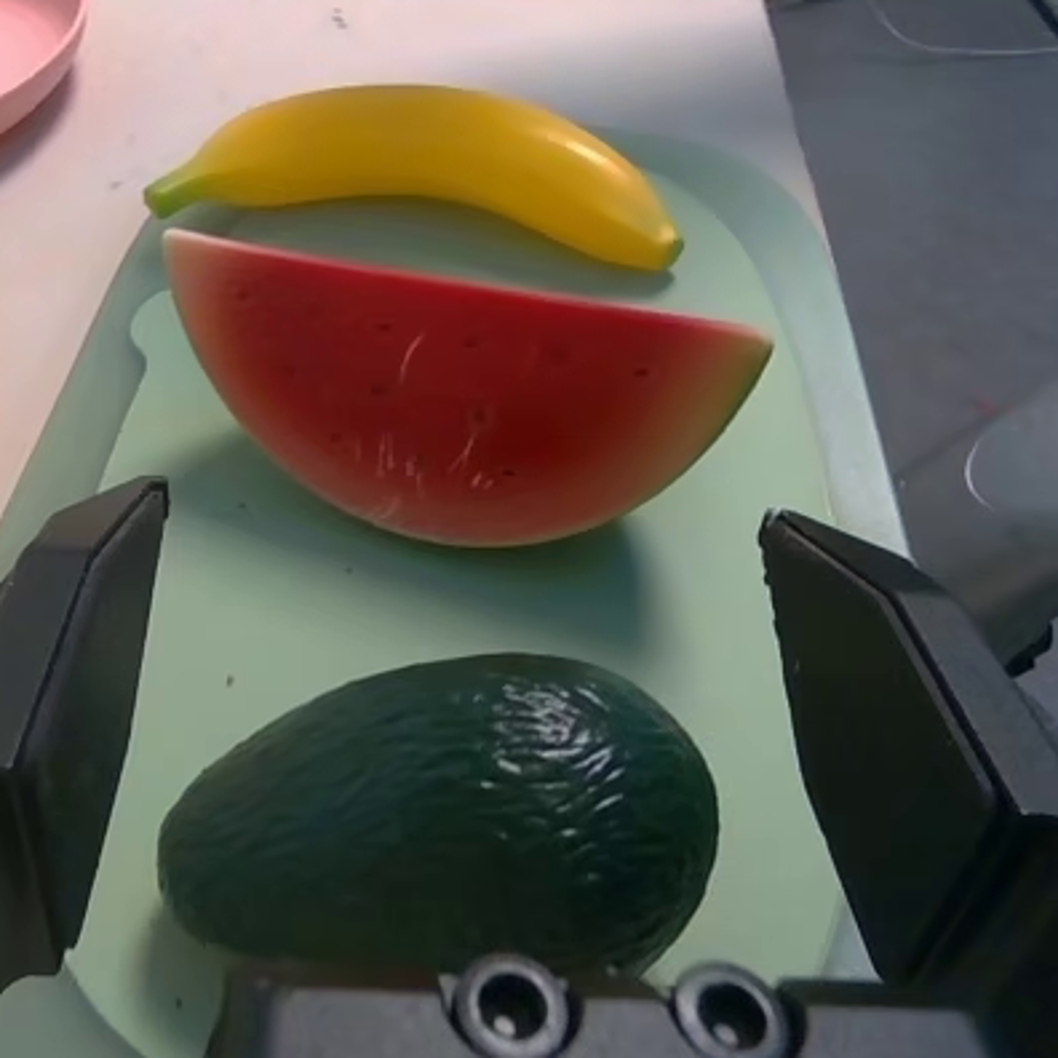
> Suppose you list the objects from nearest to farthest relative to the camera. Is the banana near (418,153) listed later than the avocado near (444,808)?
yes
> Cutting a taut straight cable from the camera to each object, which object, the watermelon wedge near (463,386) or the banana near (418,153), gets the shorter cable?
the watermelon wedge
